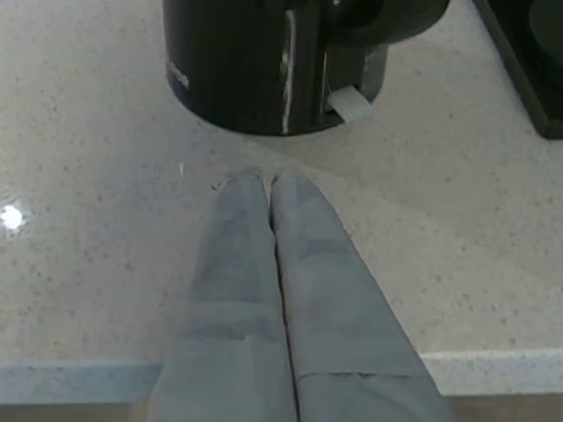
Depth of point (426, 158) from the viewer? The camera is 406mm from point (426, 158).
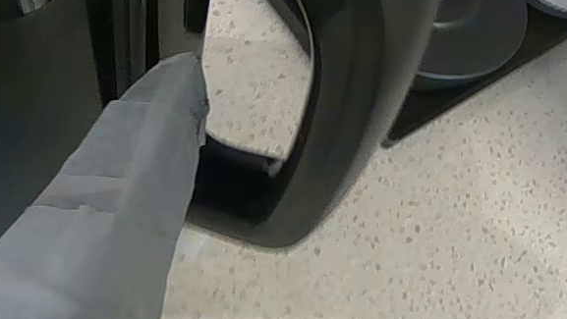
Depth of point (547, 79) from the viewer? The camera is 379mm from point (547, 79).
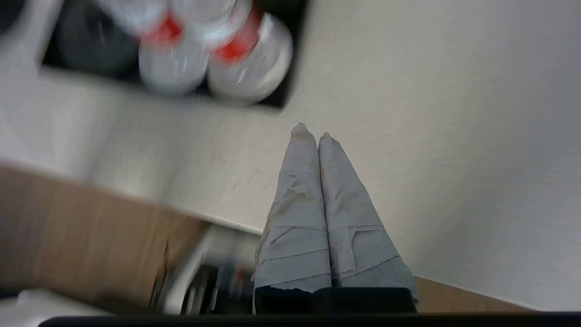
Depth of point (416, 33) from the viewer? The camera is 311mm from point (416, 33).
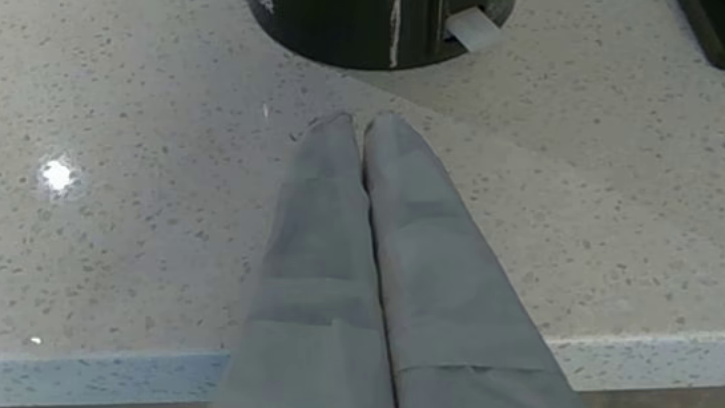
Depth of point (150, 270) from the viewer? The camera is 338mm from point (150, 270).
